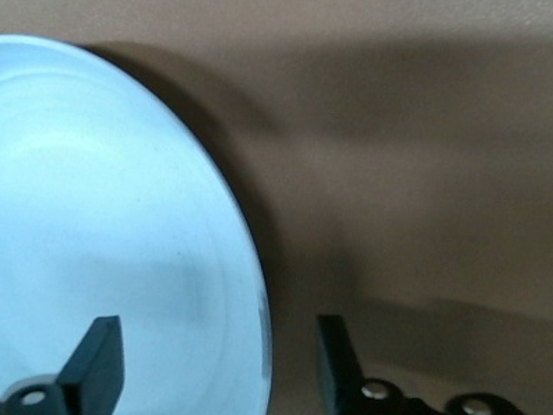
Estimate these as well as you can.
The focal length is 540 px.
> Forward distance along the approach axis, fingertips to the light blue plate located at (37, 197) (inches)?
2.6 in ahead.
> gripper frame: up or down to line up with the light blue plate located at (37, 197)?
Go up.
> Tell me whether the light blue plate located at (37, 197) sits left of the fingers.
yes
